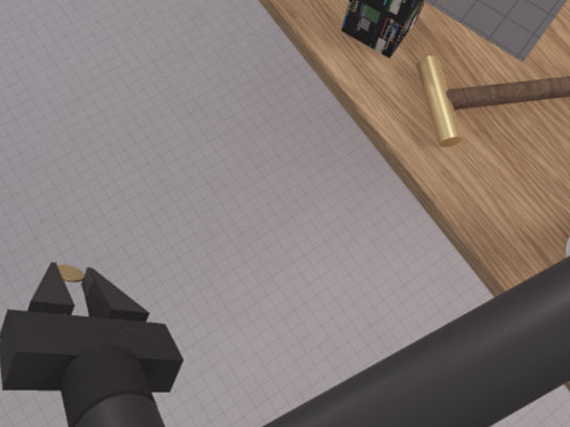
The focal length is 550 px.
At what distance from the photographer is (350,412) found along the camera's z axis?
0.739ft

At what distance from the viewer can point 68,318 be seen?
0.335m

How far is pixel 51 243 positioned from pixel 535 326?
1416mm

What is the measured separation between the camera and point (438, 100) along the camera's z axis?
2.137ft

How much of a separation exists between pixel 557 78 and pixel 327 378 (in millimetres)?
942

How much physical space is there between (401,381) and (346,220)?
1310mm

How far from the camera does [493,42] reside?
71.6 cm

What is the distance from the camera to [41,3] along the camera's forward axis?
169.8 cm

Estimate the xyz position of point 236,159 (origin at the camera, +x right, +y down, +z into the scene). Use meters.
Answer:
(-0.138, -0.154, 1.570)

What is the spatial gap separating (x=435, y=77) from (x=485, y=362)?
0.498m

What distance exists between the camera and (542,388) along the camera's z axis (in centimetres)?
22.9

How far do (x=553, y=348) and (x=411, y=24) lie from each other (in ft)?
1.834

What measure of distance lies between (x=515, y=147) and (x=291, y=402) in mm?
918

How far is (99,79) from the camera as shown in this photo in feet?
5.327

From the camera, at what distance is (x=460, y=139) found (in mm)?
645

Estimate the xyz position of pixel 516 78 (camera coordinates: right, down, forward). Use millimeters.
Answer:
(291, -169, 700)

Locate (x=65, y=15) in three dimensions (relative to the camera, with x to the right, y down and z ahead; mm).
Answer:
(-676, -610, 1691)

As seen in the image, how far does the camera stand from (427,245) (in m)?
1.524
